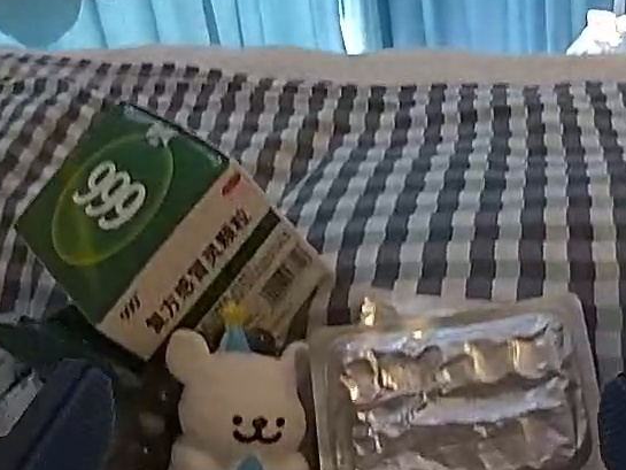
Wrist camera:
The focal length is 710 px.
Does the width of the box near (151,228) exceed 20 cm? no
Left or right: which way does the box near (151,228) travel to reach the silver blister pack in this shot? right
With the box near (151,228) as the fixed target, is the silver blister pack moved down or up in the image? up
